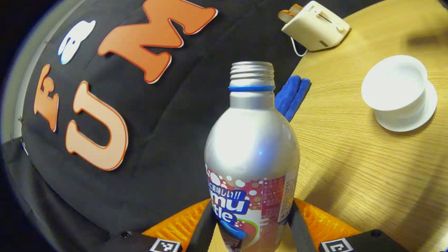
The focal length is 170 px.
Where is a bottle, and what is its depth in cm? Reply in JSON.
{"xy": [252, 149], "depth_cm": 8.2}
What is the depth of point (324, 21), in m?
0.313
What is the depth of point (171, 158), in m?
0.443
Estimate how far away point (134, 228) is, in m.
0.404
